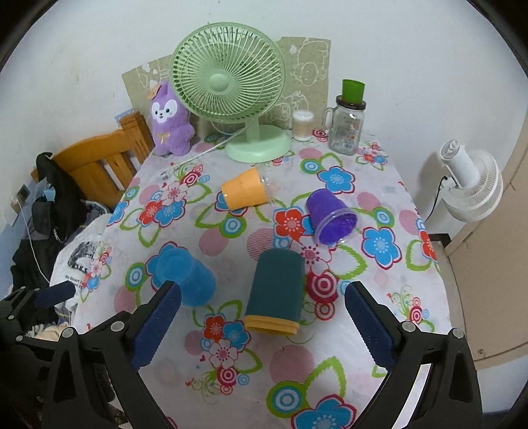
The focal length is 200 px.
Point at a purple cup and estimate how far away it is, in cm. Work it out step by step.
Pixel: (338, 228)
Endpoints: (306, 202), (348, 236)
Size in pixels = √((348 − 306)² + (236 − 202)²) = 54 px
Physical size ≈ 9.0 cm
Depth = focal length × physical size / size in pixels = 200 × 9.0 / 54 = 33.3 cm
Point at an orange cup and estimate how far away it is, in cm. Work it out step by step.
Pixel: (248, 188)
Endpoints: (241, 173), (252, 205)
Size in pixels = √((252 − 241)² + (205 − 173)²) = 34 px
Physical size ≈ 5.9 cm
Depth = focal length × physical size / size in pixels = 200 × 5.9 / 34 = 34.7 cm
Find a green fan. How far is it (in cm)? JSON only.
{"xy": [228, 76], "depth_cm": 26.6}
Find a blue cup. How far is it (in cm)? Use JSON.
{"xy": [177, 265], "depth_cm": 23.2}
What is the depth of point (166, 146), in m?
0.50
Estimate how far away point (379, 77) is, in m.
0.39
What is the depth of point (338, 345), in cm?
22.7
